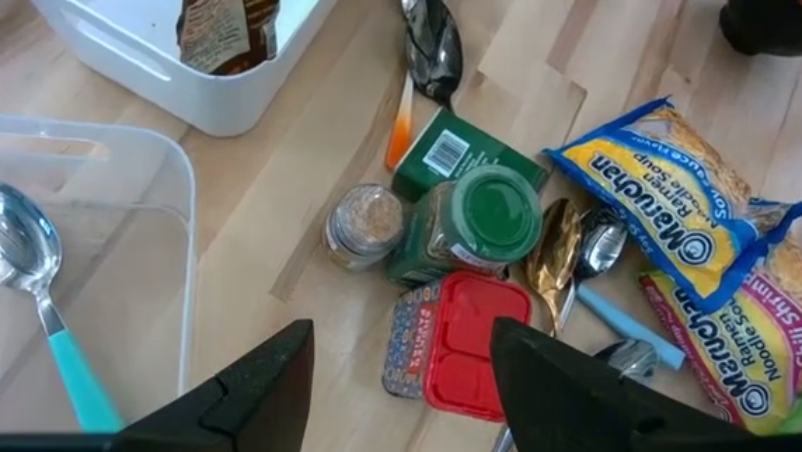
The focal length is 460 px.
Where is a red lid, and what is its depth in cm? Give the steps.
Location: (480, 299)
Edge pixels: (461, 413), (490, 279)
Span in pixels = √((490 - 461)² + (413 - 279)²) = 137 px
True span ≈ 6.4 cm
Depth = focal length × true span / span in pixels = 460 × 6.4 / 137 = 21.5 cm
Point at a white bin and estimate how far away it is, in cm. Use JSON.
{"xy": [118, 32], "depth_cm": 20.6}
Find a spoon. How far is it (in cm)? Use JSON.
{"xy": [13, 240], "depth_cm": 22.4}
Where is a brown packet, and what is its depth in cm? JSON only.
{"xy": [225, 27], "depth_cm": 22.3}
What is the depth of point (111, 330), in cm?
24.8
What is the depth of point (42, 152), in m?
0.258
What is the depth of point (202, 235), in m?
0.271
